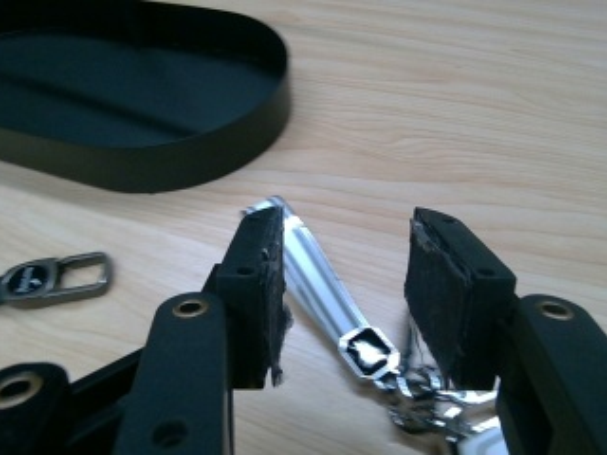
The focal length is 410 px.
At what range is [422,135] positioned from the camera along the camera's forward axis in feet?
0.785

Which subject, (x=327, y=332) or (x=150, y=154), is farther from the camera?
(x=150, y=154)

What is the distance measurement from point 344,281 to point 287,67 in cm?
13.1

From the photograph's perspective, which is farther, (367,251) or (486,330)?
(367,251)

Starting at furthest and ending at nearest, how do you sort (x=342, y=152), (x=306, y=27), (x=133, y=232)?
(x=306, y=27) → (x=342, y=152) → (x=133, y=232)

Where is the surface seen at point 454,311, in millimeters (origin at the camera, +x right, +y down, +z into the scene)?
(29, 16, 78)

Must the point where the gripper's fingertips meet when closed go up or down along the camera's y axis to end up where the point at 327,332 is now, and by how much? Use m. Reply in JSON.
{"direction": "down", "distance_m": 0.033}

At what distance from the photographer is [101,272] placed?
0.181m

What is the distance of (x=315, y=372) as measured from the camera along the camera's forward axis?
0.494 feet

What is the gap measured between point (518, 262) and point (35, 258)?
21.8cm

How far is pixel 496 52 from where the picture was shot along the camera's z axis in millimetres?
303

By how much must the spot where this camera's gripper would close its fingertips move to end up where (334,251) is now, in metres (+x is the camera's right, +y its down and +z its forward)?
(0.002, 0.004, 0.074)

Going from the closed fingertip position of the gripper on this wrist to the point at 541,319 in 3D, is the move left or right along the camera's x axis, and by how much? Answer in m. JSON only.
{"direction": "right", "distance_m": 0.027}

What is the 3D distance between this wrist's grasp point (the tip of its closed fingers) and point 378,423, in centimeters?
6.6

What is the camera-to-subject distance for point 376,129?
9.64 inches

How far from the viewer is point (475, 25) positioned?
332 mm

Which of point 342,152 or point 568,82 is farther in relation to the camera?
point 568,82

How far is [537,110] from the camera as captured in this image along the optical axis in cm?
25.2

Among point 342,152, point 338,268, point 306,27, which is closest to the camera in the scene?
point 338,268

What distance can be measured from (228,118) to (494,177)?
6.23 inches

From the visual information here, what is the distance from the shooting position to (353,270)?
0.588 feet

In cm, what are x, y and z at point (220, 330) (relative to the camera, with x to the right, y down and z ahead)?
(-1.3, 1.6, 6.6)

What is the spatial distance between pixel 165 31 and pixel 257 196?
0.185 m

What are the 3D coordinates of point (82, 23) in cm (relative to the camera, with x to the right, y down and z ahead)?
(-17.8, -16.5, 33.5)

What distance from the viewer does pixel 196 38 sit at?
1.010ft

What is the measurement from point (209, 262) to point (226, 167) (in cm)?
5.8

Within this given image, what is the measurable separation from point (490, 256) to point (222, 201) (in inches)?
6.06
